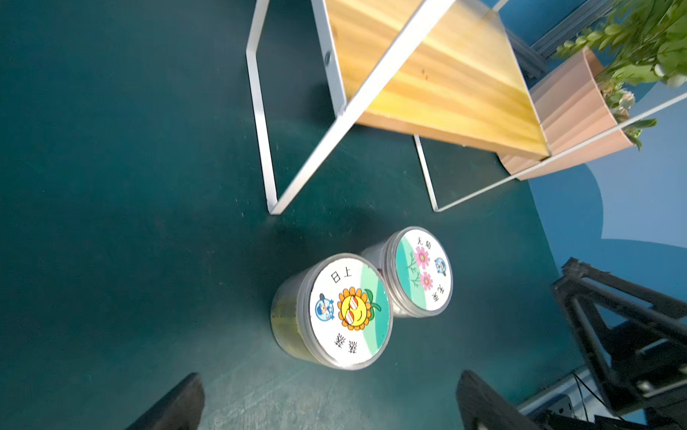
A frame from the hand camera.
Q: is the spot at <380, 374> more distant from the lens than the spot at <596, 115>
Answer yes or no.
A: no
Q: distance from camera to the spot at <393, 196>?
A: 0.375 metres
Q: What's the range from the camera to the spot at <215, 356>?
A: 0.203 metres
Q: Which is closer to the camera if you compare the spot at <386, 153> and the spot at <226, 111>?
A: the spot at <226, 111>
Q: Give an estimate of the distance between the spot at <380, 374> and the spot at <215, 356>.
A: 0.176 metres
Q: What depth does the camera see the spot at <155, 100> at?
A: 0.238 metres
